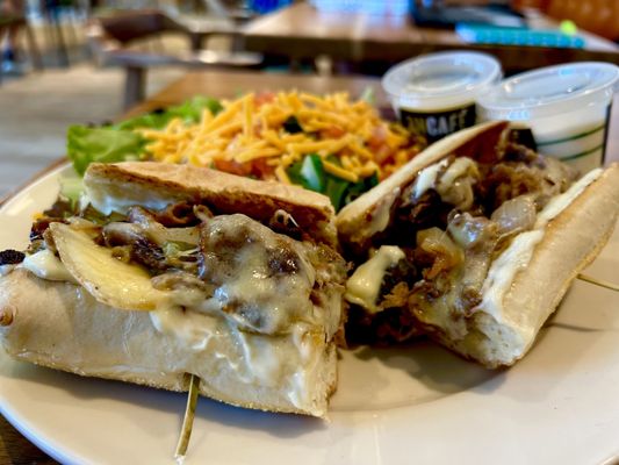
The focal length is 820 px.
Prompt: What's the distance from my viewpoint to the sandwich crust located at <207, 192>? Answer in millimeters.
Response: Approximately 295 mm

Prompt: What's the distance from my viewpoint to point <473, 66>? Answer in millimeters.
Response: Approximately 440 mm

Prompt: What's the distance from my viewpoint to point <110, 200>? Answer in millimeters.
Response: Approximately 302 mm

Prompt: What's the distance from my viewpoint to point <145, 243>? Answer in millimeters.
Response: Approximately 281 mm

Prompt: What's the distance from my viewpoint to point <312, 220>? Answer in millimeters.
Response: Approximately 301 mm

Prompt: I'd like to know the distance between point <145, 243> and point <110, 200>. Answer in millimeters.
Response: Approximately 31 mm

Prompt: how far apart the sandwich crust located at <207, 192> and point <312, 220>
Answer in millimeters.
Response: Approximately 40 mm

